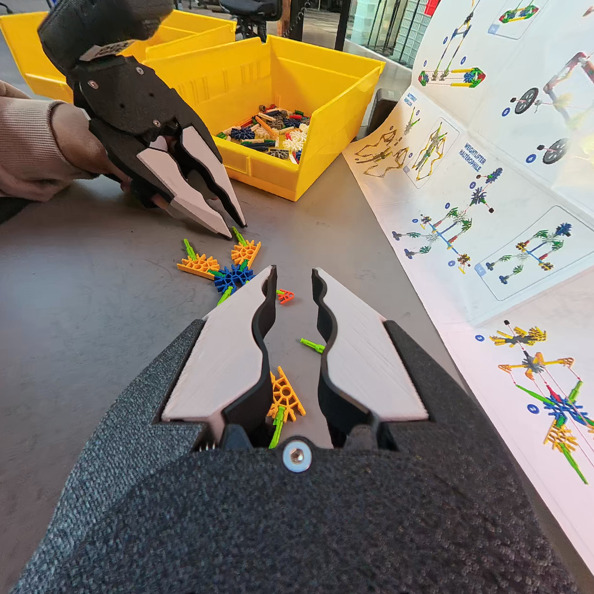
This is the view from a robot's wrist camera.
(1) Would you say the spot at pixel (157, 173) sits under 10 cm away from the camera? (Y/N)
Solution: N
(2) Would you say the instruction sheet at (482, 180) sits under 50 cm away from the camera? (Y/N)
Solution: Y
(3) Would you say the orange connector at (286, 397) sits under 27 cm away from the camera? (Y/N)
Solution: Y
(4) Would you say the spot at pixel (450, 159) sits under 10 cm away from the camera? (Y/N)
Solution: N
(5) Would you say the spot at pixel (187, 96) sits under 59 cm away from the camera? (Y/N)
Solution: Y
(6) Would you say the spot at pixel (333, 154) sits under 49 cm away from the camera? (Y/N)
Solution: Y
